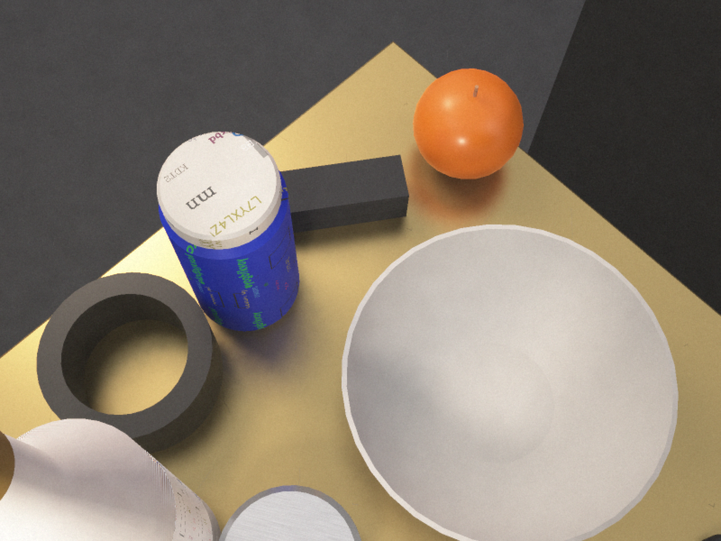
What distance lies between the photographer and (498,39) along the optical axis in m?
1.67

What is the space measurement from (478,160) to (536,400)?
6.41 inches

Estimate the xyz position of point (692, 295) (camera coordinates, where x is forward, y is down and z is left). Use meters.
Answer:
(0.584, 0.017, -0.228)

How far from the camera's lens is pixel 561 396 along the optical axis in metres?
0.55

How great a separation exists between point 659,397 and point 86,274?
1159 mm

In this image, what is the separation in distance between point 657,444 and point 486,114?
231mm

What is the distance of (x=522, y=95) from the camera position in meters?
1.62

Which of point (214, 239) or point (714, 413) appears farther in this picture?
point (714, 413)

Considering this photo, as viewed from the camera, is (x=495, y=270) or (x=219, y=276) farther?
(x=495, y=270)

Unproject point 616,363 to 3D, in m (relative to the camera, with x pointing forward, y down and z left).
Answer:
(0.536, 0.059, -0.161)

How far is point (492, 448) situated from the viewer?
538 mm

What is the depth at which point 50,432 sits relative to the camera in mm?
330

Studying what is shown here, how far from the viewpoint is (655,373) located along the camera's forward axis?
0.51 meters

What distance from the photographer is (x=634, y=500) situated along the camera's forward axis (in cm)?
46.7

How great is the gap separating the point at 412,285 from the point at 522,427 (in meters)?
0.12

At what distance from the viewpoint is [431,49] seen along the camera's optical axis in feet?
5.43

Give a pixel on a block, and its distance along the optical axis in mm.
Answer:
(346, 193), 575 mm

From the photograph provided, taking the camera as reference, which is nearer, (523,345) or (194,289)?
(194,289)
